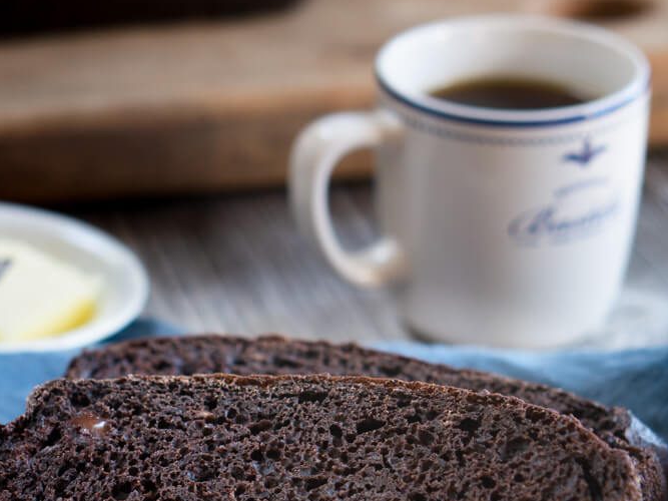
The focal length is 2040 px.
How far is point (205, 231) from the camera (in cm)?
63.5
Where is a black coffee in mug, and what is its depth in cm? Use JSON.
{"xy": [510, 93], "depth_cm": 57.5}
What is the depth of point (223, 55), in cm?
64.5
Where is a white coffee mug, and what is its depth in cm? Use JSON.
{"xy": [493, 181], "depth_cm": 54.1}
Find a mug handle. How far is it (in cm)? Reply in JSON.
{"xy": [316, 191], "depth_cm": 57.2}
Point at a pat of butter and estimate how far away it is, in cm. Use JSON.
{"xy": [21, 293], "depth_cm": 56.7}
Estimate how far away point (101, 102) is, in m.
0.624
